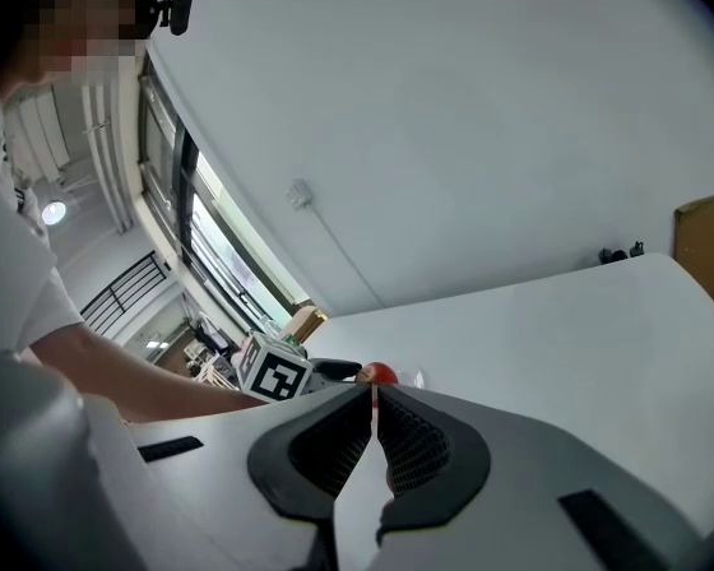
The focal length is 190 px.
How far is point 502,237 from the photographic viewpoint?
404 millimetres

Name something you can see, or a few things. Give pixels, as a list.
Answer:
- windows [208,236]

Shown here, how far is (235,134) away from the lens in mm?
579

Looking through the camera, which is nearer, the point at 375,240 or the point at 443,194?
the point at 443,194

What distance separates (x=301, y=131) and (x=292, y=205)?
9.81 inches

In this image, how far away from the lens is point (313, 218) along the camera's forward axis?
65.4 centimetres

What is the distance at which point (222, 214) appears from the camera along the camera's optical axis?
56.17 inches

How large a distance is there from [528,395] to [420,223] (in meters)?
0.456

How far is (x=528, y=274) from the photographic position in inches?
16.24

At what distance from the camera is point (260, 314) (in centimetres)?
212.9

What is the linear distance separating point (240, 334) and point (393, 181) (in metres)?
3.588

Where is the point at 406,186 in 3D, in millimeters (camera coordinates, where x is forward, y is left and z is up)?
(456, -124, 257)

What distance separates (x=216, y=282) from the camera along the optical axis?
2443 millimetres

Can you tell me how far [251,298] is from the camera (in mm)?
2049

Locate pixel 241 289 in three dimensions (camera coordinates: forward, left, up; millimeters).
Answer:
(2035, 1304, -51)

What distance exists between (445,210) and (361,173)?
250 mm

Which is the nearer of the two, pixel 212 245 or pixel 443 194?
pixel 443 194

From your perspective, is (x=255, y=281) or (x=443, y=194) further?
(x=255, y=281)
